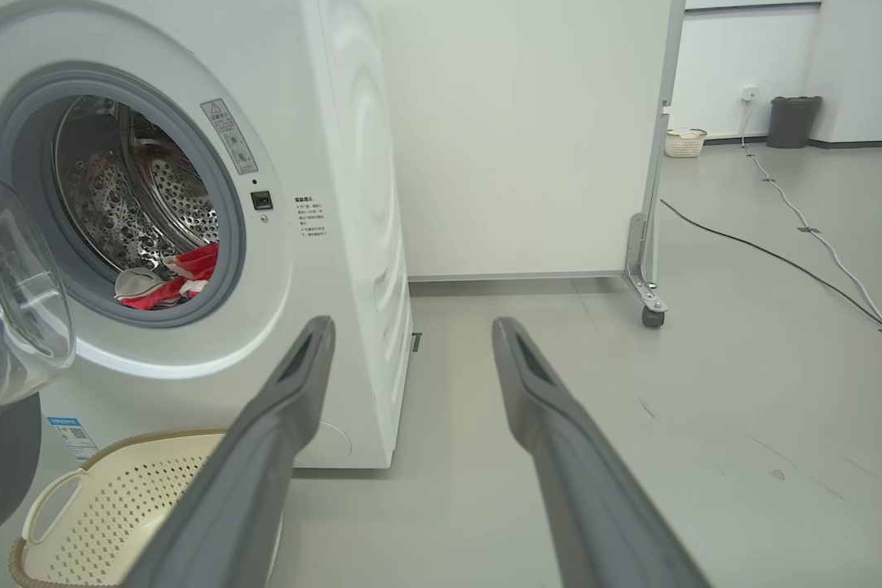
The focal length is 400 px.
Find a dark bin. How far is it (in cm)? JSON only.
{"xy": [792, 119], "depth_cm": 218.8}
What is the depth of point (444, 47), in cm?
81.3
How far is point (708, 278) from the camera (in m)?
1.096
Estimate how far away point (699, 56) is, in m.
2.366
